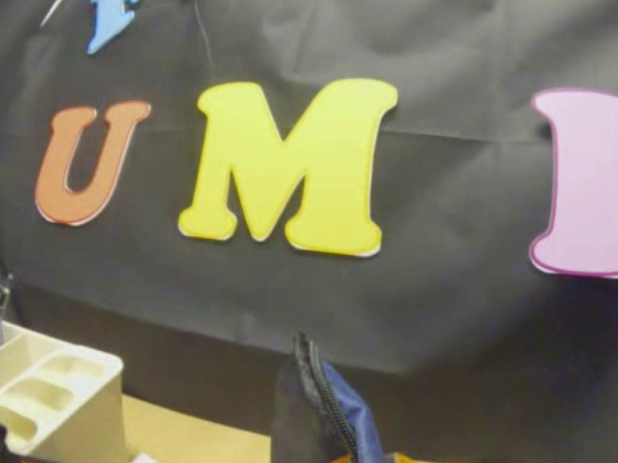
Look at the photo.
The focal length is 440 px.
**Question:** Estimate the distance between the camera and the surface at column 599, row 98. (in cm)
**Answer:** 48.4 centimetres

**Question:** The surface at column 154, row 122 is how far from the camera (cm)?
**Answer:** 78.8 centimetres

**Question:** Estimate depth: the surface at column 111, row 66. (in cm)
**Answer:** 86.6 centimetres

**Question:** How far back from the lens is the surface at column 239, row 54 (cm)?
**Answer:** 74.9 centimetres

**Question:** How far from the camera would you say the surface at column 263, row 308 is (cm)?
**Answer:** 64.6 centimetres

